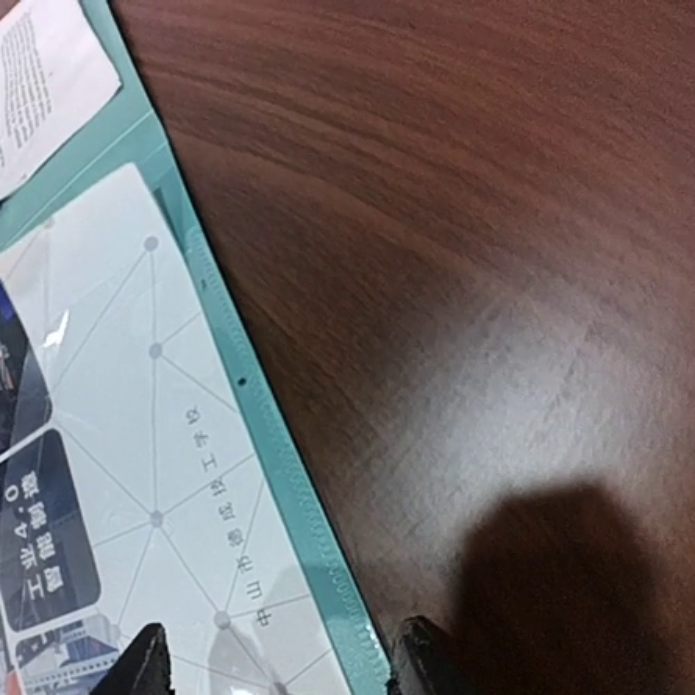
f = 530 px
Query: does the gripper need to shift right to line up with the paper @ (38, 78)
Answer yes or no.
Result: No
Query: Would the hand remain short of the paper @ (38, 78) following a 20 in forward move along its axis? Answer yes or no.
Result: No
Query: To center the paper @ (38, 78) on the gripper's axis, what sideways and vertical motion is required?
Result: 4.7 in to the left / 5.0 in up
